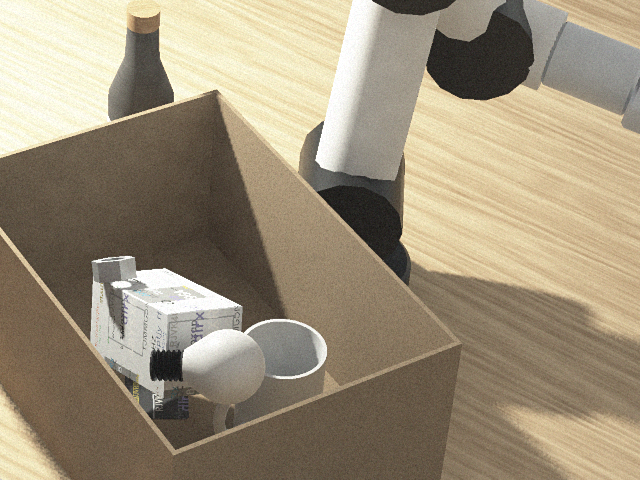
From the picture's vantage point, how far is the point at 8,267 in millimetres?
1757

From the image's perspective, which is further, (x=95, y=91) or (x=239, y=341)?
(x=95, y=91)

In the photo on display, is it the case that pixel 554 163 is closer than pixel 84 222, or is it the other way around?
pixel 84 222

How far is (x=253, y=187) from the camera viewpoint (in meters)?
1.914

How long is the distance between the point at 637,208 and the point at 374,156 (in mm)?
377

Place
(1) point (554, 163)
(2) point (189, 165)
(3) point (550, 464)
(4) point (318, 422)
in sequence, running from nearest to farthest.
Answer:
(4) point (318, 422), (3) point (550, 464), (2) point (189, 165), (1) point (554, 163)

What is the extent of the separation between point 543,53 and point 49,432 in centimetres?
53.2

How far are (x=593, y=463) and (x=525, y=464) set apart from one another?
0.059m

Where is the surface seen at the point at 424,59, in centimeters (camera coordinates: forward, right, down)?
(180.8, 8.8, -15.1)

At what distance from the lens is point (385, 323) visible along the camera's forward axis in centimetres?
178.0

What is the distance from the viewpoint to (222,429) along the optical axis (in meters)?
1.772

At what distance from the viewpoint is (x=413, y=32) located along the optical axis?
5.818ft

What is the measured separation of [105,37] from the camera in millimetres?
2275

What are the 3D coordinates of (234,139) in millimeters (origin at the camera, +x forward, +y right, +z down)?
(1918, -76, -89)

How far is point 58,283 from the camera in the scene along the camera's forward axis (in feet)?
6.415

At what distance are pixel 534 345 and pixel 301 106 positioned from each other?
0.406m

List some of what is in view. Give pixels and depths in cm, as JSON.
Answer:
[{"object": "box", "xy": [155, 323], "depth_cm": 172.1}, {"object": "bulb", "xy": [214, 366], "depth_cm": 166.7}]

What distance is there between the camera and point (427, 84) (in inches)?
88.71
